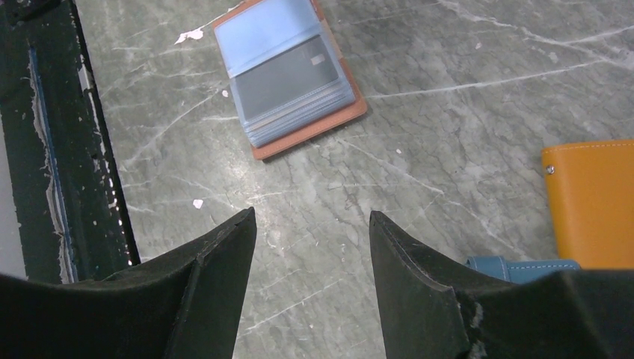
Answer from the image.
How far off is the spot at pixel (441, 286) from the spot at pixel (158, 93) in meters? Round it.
About 0.34 m.

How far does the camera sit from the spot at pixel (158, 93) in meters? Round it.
It's roughly 0.33 m from the lens.

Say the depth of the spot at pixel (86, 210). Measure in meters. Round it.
Its depth is about 0.32 m.

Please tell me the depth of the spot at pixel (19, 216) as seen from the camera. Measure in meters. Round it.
The spot at pixel (19, 216) sits about 0.34 m away.

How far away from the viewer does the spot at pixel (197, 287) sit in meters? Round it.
I'd estimate 0.08 m.

